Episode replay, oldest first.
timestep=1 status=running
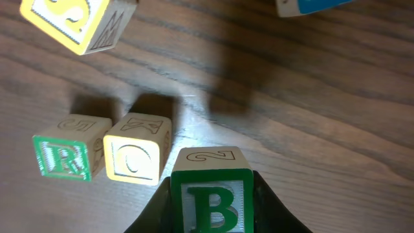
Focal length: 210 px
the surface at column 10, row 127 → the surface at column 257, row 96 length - 171 mm
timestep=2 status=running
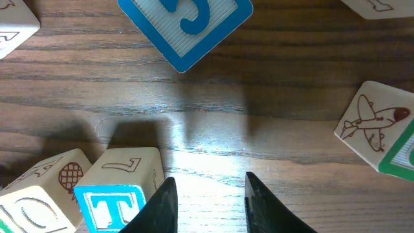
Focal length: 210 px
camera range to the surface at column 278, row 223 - 56 mm
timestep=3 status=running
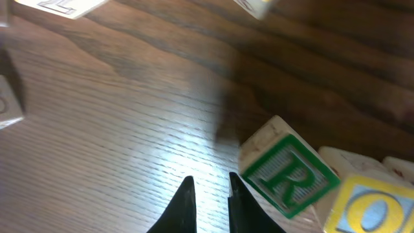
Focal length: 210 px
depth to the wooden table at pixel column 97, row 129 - 130 mm
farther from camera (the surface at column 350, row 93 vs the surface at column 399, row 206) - the surface at column 350, row 93
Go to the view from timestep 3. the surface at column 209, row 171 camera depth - 123 mm
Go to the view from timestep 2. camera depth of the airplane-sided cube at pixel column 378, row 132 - 81 mm
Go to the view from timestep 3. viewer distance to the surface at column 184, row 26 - 108 mm
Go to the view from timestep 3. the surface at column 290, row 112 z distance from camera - 108 mm
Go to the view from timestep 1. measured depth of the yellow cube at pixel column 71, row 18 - 87 mm
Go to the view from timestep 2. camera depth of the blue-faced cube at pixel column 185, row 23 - 62 mm
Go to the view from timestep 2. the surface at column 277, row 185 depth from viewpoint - 120 mm
